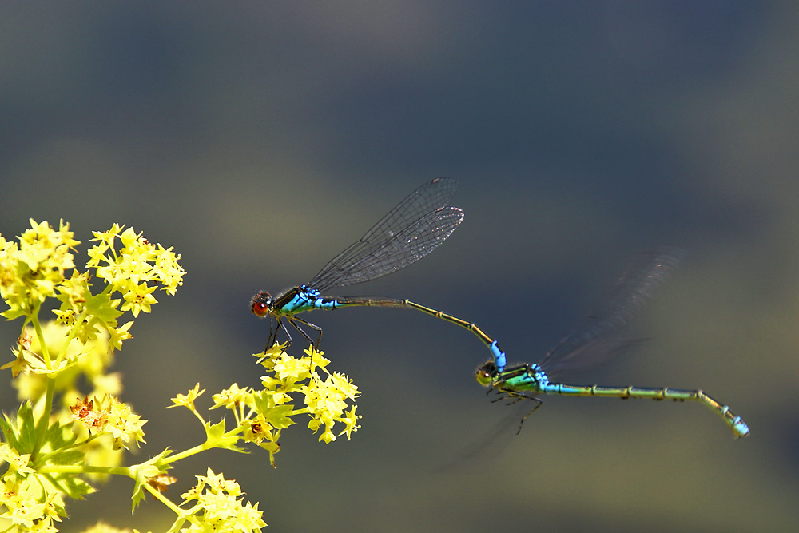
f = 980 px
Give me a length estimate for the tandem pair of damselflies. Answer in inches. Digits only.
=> 2.6
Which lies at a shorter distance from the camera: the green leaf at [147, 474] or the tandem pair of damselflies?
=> green leaf
